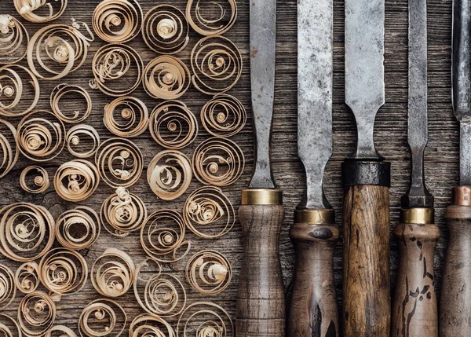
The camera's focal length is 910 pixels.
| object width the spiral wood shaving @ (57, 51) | 1.2 inches |
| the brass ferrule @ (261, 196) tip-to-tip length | 0.9 inches |
